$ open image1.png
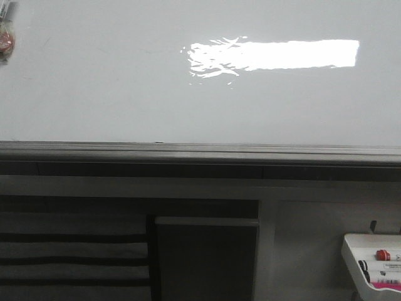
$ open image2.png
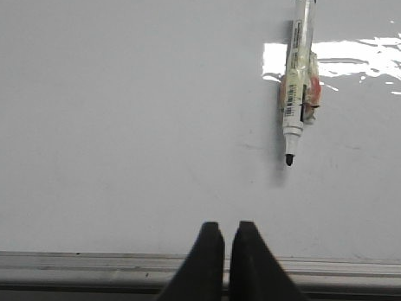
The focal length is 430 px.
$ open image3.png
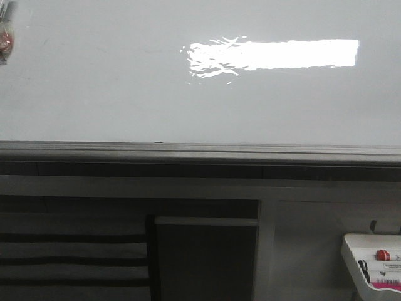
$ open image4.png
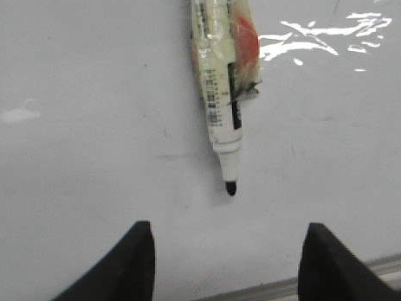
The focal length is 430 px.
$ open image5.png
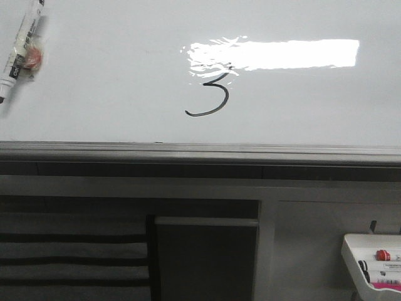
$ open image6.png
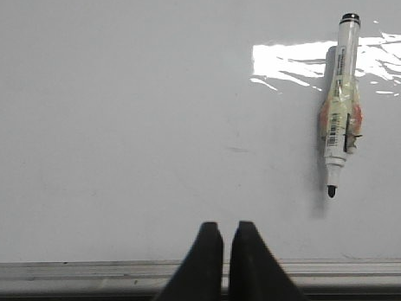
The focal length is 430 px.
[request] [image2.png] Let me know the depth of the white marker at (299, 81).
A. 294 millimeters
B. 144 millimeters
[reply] A
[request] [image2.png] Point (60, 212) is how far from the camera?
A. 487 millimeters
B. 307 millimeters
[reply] B
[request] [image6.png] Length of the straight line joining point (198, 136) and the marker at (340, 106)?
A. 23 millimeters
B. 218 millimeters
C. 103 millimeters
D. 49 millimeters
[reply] C
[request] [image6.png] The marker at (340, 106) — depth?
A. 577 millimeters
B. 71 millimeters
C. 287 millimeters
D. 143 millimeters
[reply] C
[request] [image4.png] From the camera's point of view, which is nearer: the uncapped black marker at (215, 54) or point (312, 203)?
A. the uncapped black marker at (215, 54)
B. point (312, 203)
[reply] A
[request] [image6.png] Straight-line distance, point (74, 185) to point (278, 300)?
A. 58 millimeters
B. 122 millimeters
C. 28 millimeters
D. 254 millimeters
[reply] D
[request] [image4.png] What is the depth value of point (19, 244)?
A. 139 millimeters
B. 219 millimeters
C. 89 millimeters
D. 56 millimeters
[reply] B
